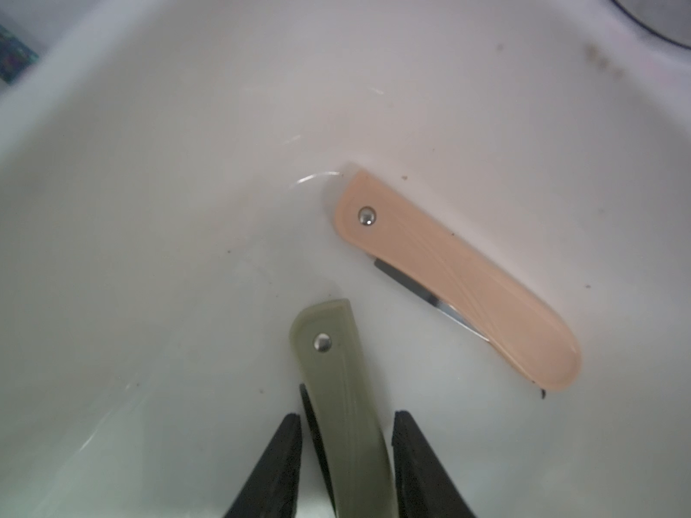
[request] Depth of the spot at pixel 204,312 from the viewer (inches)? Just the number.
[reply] 3.5
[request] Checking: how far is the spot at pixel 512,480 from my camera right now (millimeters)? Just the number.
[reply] 106
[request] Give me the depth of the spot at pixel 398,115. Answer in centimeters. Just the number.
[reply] 10.2
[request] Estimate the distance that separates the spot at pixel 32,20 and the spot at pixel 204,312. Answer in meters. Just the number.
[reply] 0.098
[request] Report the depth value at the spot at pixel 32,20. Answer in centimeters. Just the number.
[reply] 8.5
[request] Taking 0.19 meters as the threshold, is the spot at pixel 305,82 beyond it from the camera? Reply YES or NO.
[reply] NO.
